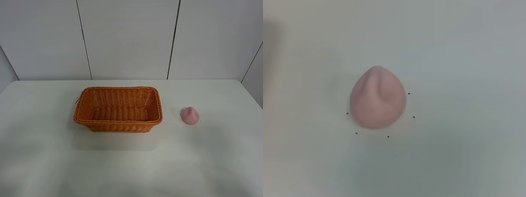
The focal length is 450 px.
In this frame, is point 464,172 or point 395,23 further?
point 395,23

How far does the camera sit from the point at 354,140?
1.584 ft

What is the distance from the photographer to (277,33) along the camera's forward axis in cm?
62.1

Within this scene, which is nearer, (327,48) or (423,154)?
(423,154)

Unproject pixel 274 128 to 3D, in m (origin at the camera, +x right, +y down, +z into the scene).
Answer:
(-0.131, 0.033, 0.498)

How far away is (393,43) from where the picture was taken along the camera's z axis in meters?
0.60

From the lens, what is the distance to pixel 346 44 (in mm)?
599

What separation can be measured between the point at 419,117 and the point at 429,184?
0.09 metres

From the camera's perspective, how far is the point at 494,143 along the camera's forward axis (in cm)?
47.5

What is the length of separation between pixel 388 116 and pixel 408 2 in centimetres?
23.7

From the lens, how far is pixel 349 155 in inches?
18.49

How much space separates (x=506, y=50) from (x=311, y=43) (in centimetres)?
25.3

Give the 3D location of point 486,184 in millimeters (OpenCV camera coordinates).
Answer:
(90, 84, 441)

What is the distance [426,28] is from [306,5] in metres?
0.18

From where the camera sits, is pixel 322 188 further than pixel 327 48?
No

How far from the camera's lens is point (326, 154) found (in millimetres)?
471

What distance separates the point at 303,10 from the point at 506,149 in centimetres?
36.0

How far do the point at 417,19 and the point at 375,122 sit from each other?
0.21 m

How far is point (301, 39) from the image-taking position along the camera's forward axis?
610mm

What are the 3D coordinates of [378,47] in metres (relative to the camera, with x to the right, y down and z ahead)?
(-0.021, -0.066, 0.593)

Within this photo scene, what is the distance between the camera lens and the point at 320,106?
0.52 m
